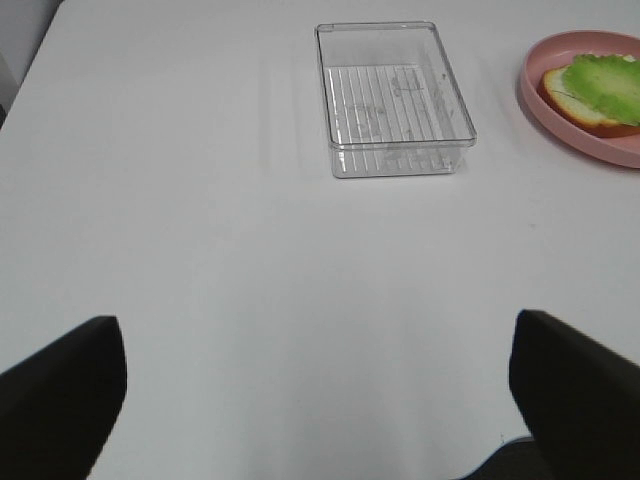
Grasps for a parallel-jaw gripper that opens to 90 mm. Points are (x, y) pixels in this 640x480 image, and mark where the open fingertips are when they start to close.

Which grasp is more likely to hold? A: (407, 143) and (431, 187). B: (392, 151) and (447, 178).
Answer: A

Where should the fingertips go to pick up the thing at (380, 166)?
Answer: [[422, 113], [467, 91]]

